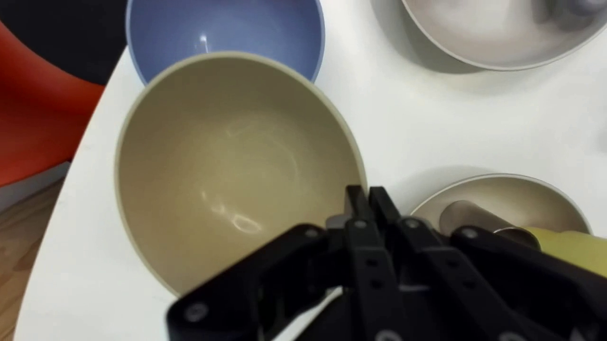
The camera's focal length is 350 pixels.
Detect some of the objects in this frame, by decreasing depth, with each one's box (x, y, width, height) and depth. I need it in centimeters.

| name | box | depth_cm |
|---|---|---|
| orange chair | [0, 23, 104, 163] | 59.3 |
| metal cup | [439, 200, 102, 50] | 34.8 |
| blue bowl | [126, 0, 198, 84] | 31.0 |
| yellow cloth | [523, 227, 84, 50] | 30.1 |

